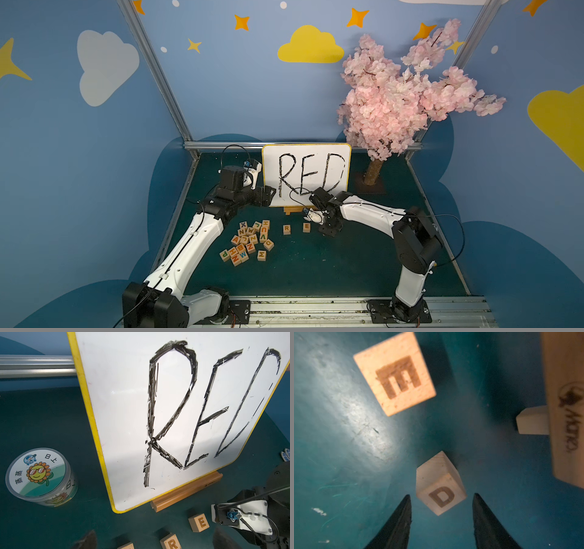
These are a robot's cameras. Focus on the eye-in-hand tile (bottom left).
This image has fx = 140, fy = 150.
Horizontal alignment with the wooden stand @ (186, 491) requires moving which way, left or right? Right
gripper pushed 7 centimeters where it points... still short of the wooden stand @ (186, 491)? Yep
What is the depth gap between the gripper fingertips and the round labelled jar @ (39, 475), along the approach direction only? 11.4 centimeters
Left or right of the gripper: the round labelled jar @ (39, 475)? Left
